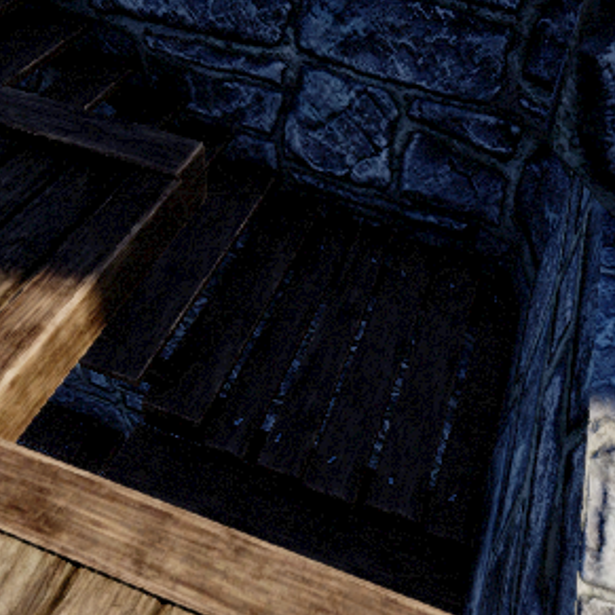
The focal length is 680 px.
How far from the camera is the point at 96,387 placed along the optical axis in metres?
8.23

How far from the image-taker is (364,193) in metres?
4.52

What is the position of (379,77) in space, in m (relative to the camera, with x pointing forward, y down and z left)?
(3.79, -1.37, -0.43)

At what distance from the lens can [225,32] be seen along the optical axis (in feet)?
13.0

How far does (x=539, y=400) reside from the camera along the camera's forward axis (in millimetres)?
2565

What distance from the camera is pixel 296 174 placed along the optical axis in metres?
4.62

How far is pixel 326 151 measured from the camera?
4369 millimetres

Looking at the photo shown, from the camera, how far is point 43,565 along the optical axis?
4.81ft

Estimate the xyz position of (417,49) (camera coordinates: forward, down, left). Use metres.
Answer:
(3.57, -1.46, -0.62)

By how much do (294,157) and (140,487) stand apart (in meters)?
2.20

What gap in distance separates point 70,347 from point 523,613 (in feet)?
4.58

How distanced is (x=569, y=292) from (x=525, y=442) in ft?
1.99

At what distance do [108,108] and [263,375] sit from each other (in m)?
2.35

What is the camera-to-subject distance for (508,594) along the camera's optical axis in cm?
224

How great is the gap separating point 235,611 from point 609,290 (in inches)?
52.2

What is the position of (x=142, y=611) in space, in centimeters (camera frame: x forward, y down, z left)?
(142, 54, 30)

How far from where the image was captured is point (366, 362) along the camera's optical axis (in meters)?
3.97

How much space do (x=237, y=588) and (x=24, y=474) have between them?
0.51m
